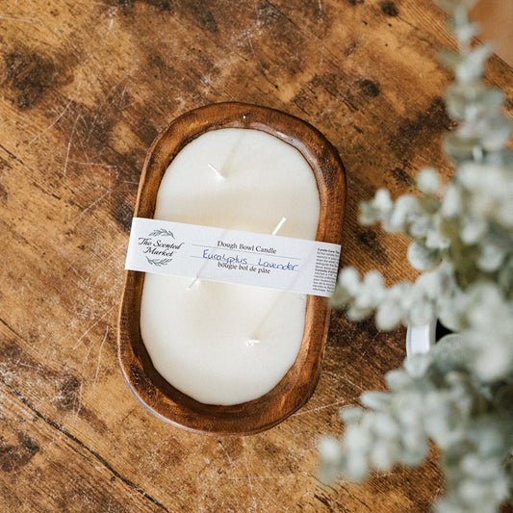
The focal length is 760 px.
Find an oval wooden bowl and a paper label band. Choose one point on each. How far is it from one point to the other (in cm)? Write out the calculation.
Oval wooden bowl: at (317, 305), depth ≈ 45.8 cm
Paper label band: at (233, 256), depth ≈ 46.6 cm
Difference in the image plane ≈ 5.8 cm
Depth difference = 46.6 - 45.8 = 0.8 cm
Straight-line distance = √(difference in the image plane² + depth difference²) = √(5.8² + 0.8²) = 5.9 cm
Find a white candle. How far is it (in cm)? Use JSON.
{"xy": [219, 313], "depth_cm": 46.7}
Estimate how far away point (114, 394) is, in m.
0.514
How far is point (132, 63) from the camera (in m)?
0.526
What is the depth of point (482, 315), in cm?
28.6
